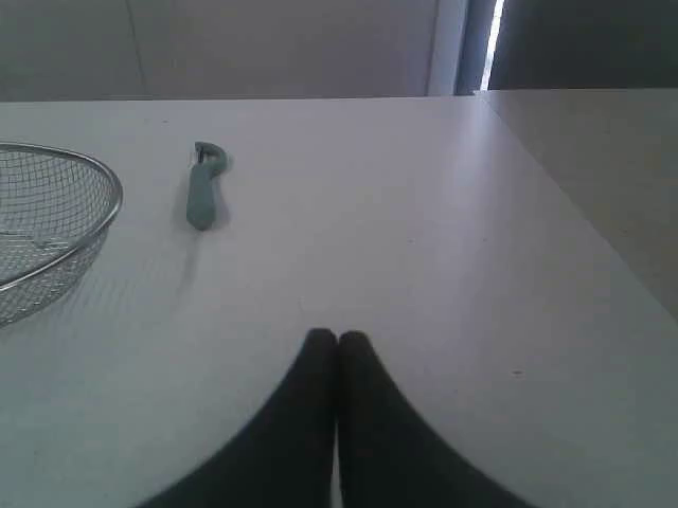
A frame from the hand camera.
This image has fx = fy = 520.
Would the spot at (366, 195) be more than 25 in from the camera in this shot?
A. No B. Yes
A. No
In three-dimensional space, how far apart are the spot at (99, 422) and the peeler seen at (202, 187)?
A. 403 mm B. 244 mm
B. 244 mm
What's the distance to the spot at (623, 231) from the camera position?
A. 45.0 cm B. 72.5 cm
A. 45.0 cm
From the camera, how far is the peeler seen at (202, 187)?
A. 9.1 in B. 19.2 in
B. 19.2 in
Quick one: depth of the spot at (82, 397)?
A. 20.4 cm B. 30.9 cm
B. 30.9 cm
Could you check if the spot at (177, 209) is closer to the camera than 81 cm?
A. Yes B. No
A. Yes
